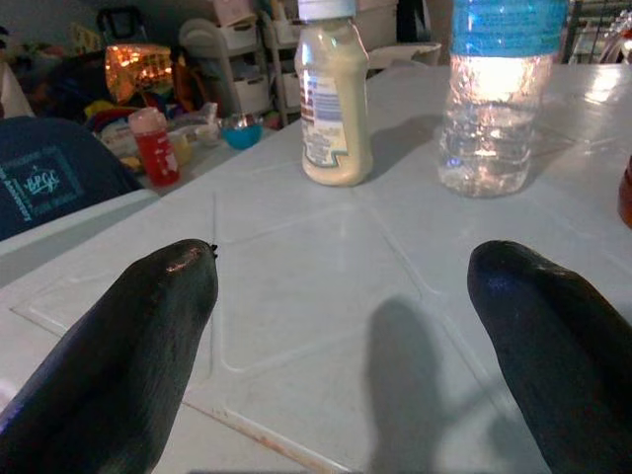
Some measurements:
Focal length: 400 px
Quick check: how far is point (511, 44) from the cream bottle @ (334, 93)?

12 cm

I'm trying to figure out if the cream bottle @ (334, 93) or point (20, 337) is closer to the camera. Which?

point (20, 337)

Guess how far point (358, 372) is from the lens.

17 cm

From the viewpoint of this shot, is point (301, 398) under 40 cm away?

yes

Which object has the greater depth, point (354, 28) or point (326, 288)?

point (354, 28)

